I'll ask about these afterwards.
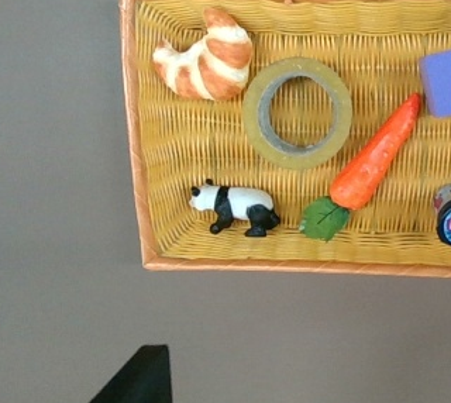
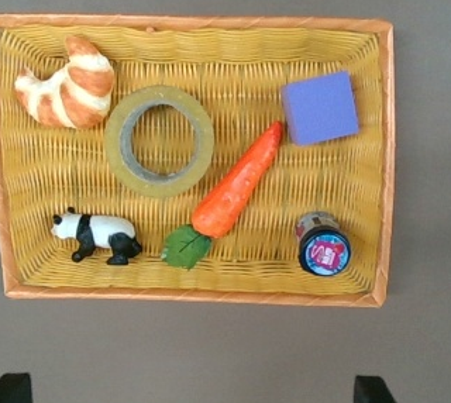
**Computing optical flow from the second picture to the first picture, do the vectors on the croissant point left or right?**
right

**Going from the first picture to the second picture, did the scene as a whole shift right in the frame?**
no

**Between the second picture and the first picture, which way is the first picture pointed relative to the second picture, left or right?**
left

